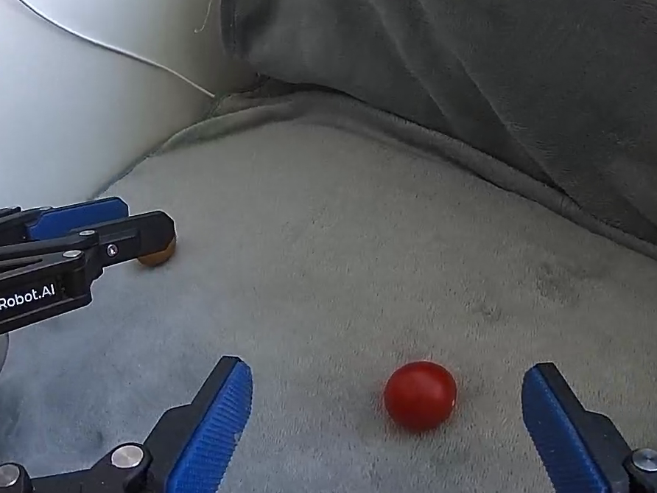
**In this image, is the round red cherry tomato @ (419,396) narrower than 0.05 meters?**
Yes.

**Identify whichever of the round red cherry tomato @ (419,396) and the grey blanket @ (454,256) lies farther from the camera.**
The grey blanket.

**how far is it the round red cherry tomato @ (419,396) to the grey blanket @ (454,256)**
0.081 meters.

